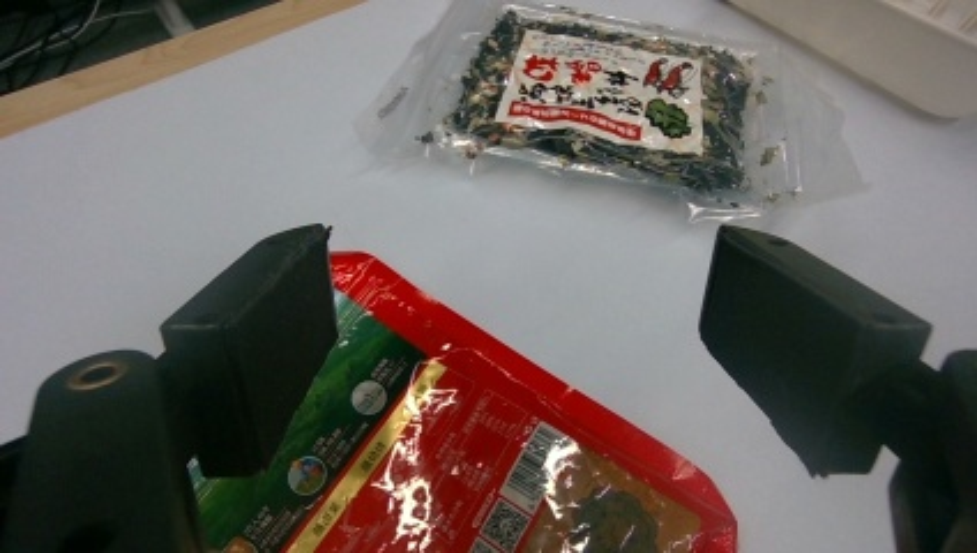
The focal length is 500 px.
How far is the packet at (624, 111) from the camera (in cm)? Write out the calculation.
Physical span ≈ 24.3 cm
Opposite edges: (401, 68), (790, 143)
Span in the image = sqrt((790 - 401)^2 + (143 - 68)^2) = 396 px
Distance from the camera = focal length * physical span / span in the image = 500 * 24.3 / 396 = 30.7 cm
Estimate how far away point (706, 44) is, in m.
0.348
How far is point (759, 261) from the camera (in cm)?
8.6
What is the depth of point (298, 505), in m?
0.184
